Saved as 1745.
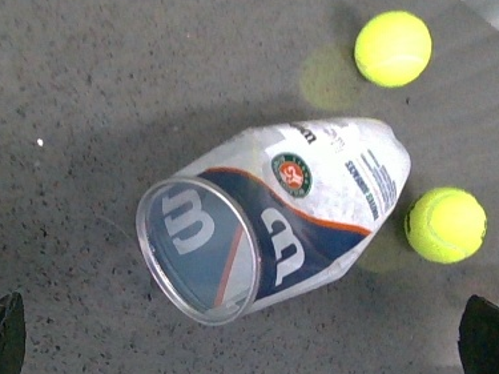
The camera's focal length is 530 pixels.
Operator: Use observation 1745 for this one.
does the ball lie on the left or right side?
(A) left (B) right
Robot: (B)
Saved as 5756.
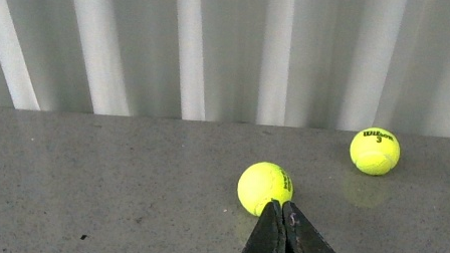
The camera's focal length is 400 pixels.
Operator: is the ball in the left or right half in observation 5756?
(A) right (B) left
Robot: (A)
